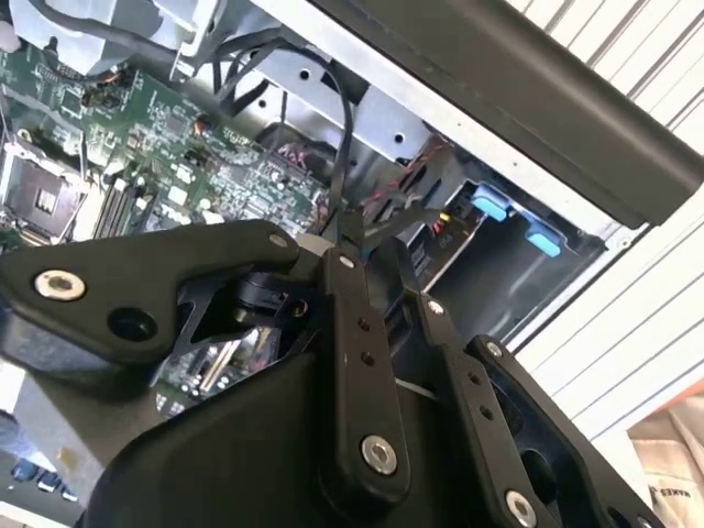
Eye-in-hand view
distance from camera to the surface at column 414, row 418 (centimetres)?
8.3 cm.
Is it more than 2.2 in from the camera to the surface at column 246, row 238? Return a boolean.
True
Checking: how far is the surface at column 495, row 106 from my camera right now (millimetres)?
163 mm.
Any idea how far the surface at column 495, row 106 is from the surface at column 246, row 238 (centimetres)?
11.2 cm.
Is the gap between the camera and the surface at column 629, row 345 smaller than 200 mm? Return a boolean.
False
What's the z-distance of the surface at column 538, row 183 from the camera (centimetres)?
17.6 cm.
